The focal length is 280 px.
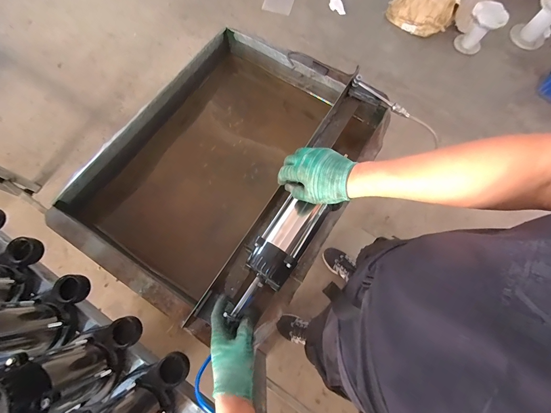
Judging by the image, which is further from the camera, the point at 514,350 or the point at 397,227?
the point at 397,227

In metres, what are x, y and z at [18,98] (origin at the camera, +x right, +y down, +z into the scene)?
(-1.567, -0.661, 1.682)

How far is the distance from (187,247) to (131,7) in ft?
6.987

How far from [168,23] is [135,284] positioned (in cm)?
211.6

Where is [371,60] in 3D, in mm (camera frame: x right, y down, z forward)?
(683, -1044, 1969)

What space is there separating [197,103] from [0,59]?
6.458ft

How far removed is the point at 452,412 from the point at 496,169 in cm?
28.8

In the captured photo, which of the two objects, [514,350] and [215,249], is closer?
[514,350]

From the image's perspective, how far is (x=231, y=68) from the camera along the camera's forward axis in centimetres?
96.6

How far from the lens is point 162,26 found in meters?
2.023

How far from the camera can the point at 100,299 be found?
1.342m

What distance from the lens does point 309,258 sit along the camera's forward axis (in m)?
0.627

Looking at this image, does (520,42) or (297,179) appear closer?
(297,179)

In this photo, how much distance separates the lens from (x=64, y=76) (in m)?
1.724

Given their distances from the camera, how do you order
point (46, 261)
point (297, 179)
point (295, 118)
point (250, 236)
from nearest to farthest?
point (297, 179) < point (250, 236) < point (295, 118) < point (46, 261)

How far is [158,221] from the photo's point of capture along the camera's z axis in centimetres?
91.3

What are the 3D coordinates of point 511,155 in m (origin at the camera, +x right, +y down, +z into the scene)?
(0.288, -0.062, 0.337)

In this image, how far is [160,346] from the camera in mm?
1375

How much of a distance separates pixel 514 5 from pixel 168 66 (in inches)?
94.20

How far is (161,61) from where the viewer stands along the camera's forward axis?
5.817 ft

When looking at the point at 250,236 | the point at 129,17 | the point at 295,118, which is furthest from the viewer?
the point at 129,17

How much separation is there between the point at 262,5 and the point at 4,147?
1.881 meters

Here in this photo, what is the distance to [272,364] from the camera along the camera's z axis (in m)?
1.252
